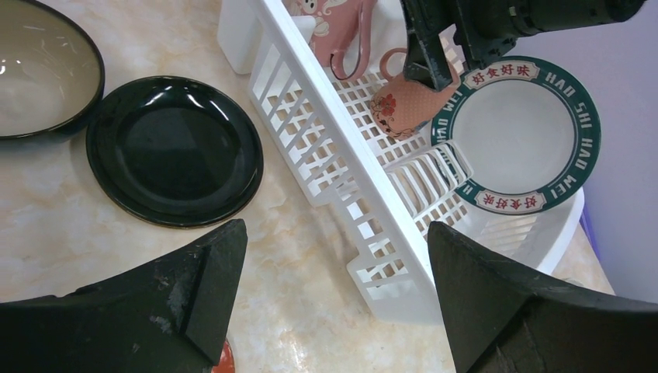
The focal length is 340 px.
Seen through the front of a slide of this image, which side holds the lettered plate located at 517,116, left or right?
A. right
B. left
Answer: A
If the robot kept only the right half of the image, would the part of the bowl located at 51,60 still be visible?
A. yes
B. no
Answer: B
